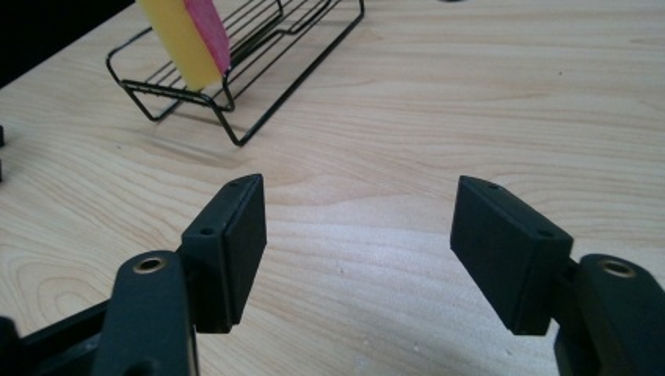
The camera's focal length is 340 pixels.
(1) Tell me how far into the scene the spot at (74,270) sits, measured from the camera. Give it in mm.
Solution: 210 millimeters
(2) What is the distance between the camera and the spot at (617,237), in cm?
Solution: 14.3 centimeters
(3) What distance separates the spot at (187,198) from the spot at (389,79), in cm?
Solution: 16.8 centimeters
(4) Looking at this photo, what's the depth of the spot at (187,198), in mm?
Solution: 226 millimeters
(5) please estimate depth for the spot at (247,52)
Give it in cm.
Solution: 34.2 centimeters
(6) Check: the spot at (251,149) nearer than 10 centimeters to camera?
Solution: No
